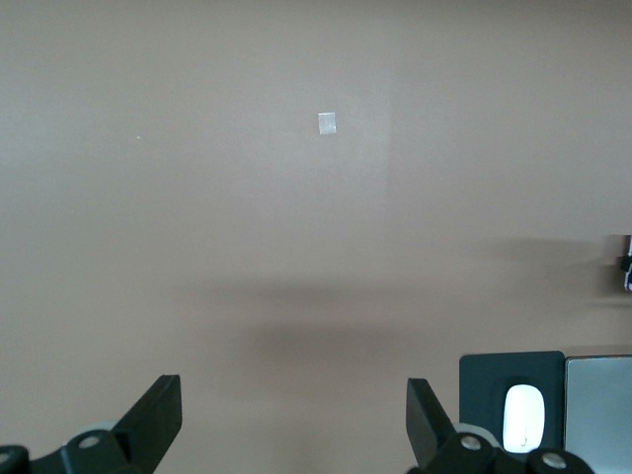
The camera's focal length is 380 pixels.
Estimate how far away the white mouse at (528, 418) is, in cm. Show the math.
True span ≈ 6.1 cm
Edge pixels: (503, 417), (544, 420)
Span in pixels = √((544 − 503)² + (420 − 417)²) = 41 px
Distance from the camera = focal length × true span ÷ span in pixels = 380 × 6.1 ÷ 41 = 56.5 cm
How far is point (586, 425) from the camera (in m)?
0.587
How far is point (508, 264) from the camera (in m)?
0.572
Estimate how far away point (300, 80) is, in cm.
54.8
